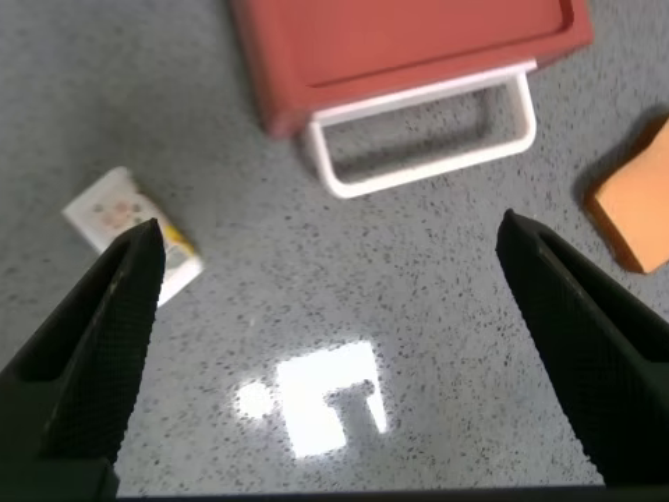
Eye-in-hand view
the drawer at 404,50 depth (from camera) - 0.255 m
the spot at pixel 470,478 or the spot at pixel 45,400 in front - The spot at pixel 45,400
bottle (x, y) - Not in view
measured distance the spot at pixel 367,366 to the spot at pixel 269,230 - 0.122 m
